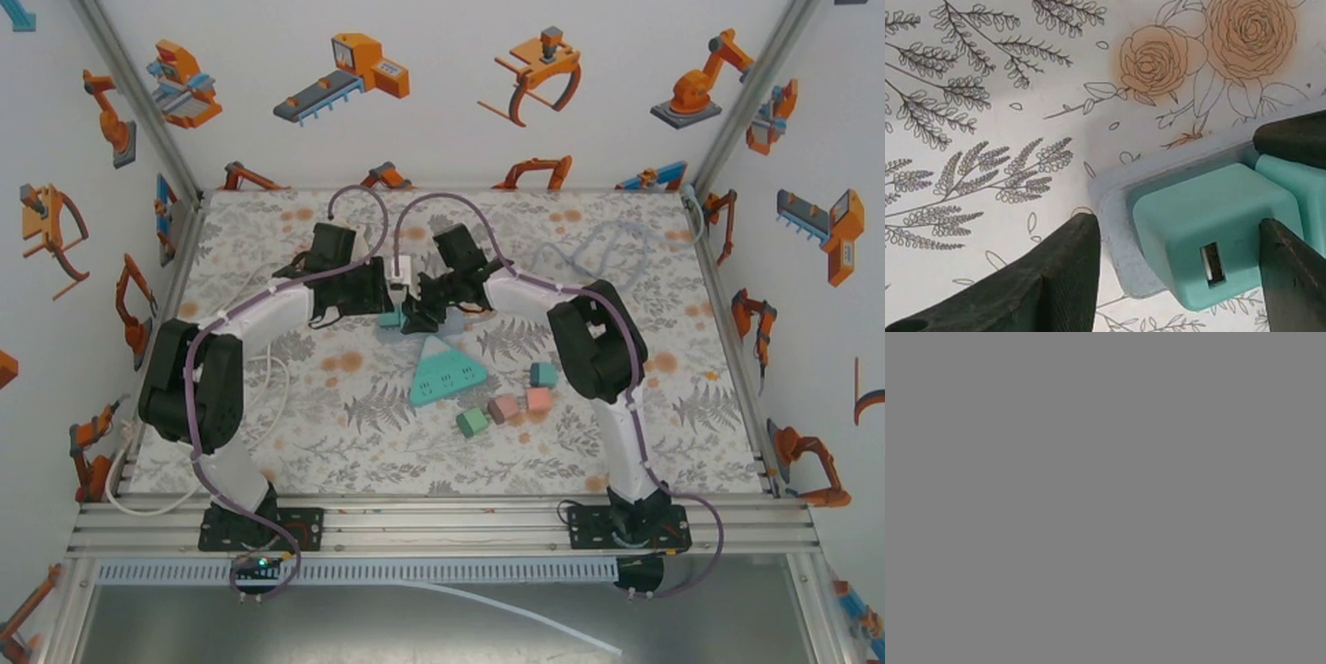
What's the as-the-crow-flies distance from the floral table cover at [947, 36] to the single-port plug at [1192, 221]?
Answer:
0.105 meters
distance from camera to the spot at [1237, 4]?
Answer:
0.203 meters
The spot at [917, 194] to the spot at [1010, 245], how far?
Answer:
0.037 meters
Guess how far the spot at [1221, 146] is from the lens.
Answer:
0.206 meters
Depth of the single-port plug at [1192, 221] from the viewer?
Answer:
0.143 meters
